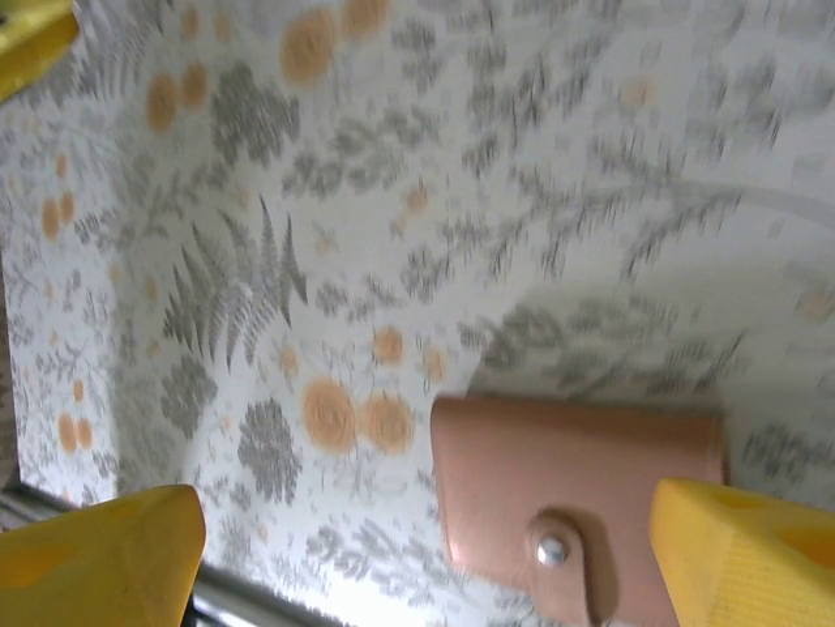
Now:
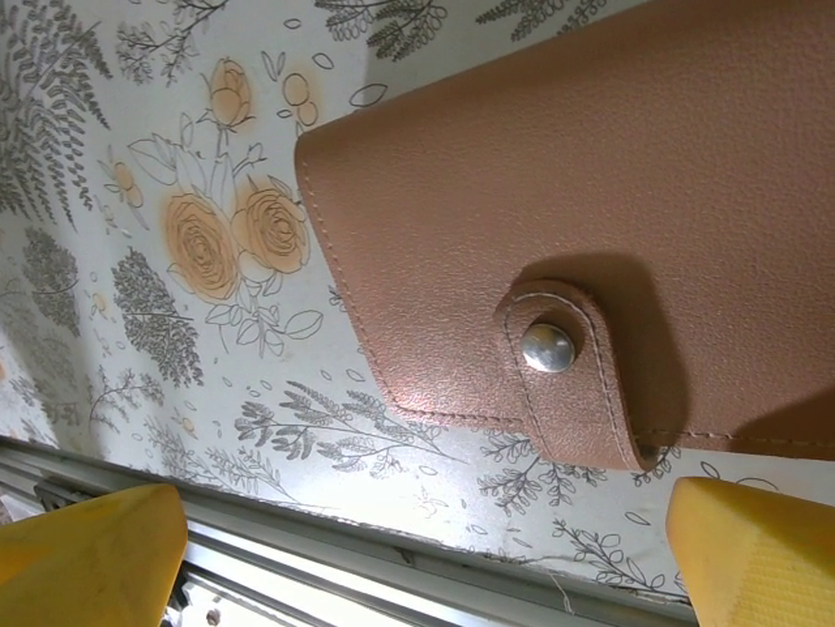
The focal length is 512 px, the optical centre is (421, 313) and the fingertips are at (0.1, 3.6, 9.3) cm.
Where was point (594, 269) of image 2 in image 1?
[580, 518]
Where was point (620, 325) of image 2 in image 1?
[589, 550]
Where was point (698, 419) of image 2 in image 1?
[622, 609]
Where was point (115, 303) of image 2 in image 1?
[238, 428]
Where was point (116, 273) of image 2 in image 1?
[250, 409]
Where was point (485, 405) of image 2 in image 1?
[509, 573]
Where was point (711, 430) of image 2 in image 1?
[628, 616]
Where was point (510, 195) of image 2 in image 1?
[545, 470]
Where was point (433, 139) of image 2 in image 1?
[511, 431]
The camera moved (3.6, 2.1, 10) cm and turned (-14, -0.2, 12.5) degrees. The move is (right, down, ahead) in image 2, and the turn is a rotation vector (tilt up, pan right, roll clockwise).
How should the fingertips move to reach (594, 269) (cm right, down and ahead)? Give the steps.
Match in image 1: (580, 518)
Lens distortion: too large to triangulate
Depth ≈ 8.8 cm
Right of the camera = (x - centre x) * depth / focal length = (594 - 421) * 8.8 / 512 = 3.0 cm
Down from the camera = (y - centre y) * depth / focal length = (269 - 313) * 8.8 / 512 = -0.8 cm
Offset = (right, down, depth) - fingertips = (3.0, -0.8, 8.8) - (0.1, 3.6, 9.3) = (2.9, -4.4, -0.5) cm
Between the fingers? no
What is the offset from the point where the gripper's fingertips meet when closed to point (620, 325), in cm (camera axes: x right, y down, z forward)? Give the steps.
Match in image 1: (589, 550)
Lens distortion: too large to triangulate
Depth ≈ 8.9 cm
Right of the camera = (x - centre x) * depth / focal length = (620 - 421) * 8.9 / 512 = 3.5 cm
Down from the camera = (y - centre y) * depth / focal length = (325 - 313) * 8.9 / 512 = 0.2 cm
Offset = (right, down, depth) - fingertips = (3.5, 0.2, 8.9) - (0.1, 3.6, 9.3) = (3.4, -3.4, -0.4) cm
Between the fingers? no
